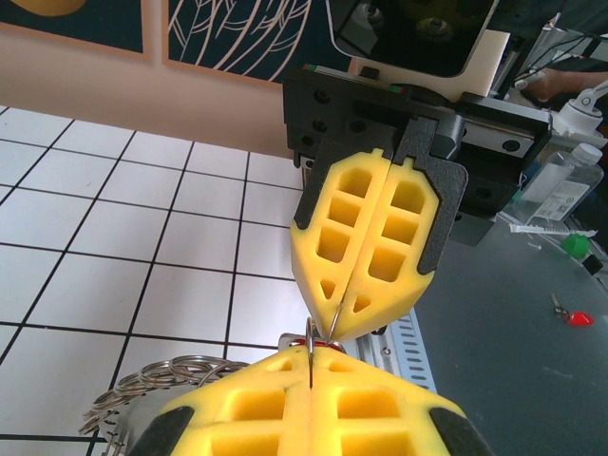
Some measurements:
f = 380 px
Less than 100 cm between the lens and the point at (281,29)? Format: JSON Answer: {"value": true}
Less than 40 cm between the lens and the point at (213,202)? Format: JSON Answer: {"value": false}
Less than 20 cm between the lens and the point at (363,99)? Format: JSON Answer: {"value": true}
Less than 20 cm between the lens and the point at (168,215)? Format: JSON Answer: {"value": false}
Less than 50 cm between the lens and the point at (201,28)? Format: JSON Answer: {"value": false}
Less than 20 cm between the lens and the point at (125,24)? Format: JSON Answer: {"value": false}
